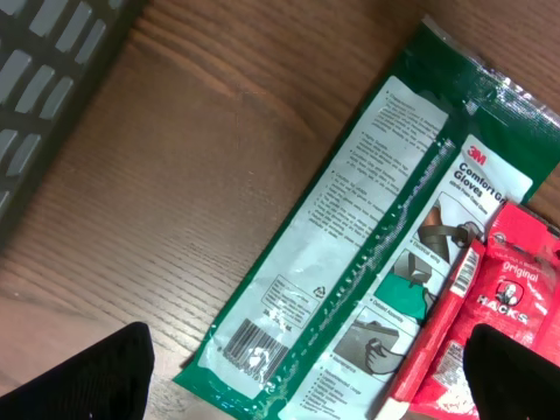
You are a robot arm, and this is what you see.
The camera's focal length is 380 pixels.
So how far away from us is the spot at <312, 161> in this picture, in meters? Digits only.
0.272
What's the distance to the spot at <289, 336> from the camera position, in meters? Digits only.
0.258
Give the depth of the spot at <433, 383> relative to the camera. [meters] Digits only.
0.253
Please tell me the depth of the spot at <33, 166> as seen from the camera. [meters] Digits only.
0.239
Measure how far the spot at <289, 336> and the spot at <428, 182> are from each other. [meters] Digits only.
0.142
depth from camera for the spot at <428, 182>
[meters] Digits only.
0.254
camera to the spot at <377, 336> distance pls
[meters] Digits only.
0.255
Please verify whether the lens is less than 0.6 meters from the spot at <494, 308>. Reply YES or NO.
YES
